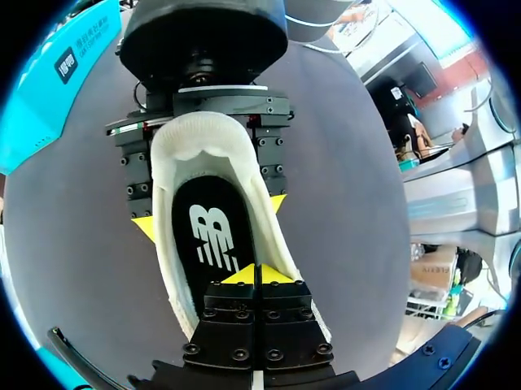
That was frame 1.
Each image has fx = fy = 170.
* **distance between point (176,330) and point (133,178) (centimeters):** 16.2
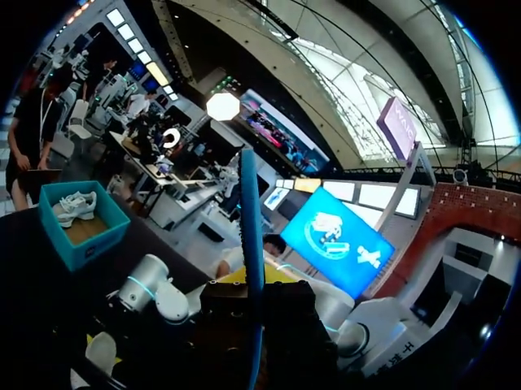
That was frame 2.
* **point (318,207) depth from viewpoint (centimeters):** 159.7
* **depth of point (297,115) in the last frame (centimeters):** 541.1
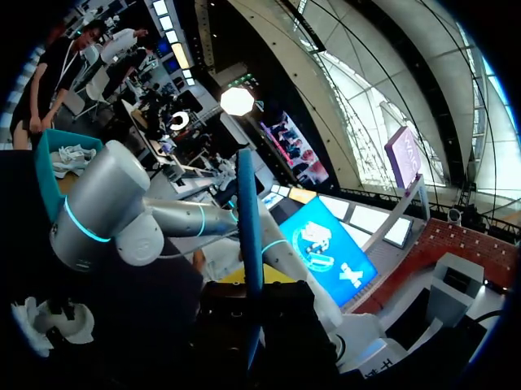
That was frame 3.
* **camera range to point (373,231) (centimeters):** 268.3
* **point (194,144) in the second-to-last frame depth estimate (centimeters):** 519.5
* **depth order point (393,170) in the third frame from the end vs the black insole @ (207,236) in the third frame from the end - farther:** point (393,170) in the third frame from the end
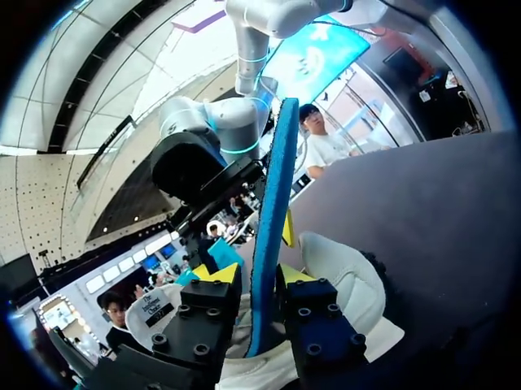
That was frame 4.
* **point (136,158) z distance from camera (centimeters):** 480.0
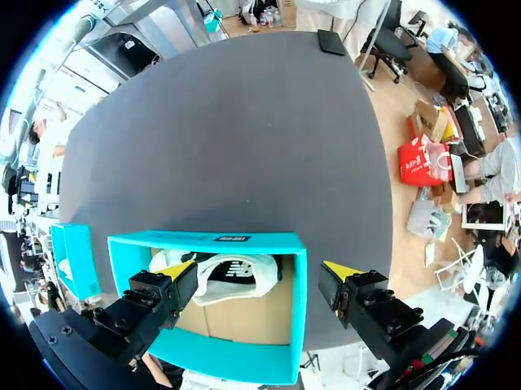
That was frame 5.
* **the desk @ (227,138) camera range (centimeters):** 36.7
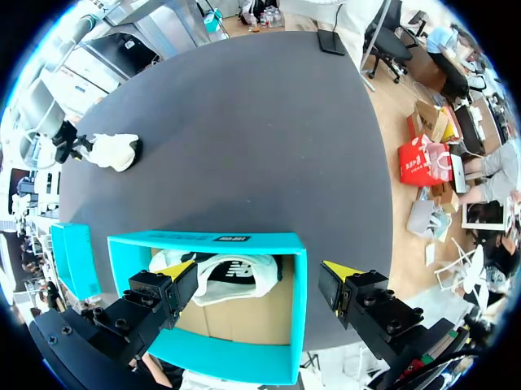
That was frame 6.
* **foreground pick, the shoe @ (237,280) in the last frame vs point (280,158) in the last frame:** shoe @ (237,280) in the last frame
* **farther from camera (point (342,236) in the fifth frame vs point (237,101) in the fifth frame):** point (237,101) in the fifth frame
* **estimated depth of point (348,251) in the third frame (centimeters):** 143.2
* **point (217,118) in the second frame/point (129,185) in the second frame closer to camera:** point (129,185) in the second frame
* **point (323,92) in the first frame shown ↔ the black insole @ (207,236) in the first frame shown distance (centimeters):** 30.1
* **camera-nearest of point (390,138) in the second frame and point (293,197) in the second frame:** point (390,138) in the second frame
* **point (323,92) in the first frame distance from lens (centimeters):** 25.5
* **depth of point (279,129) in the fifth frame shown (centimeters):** 35.2
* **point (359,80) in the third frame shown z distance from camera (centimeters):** 335.3
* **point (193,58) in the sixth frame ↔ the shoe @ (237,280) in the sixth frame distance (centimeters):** 67.2
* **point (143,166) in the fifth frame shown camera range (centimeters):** 39.8
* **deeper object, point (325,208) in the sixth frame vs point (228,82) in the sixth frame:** point (228,82) in the sixth frame
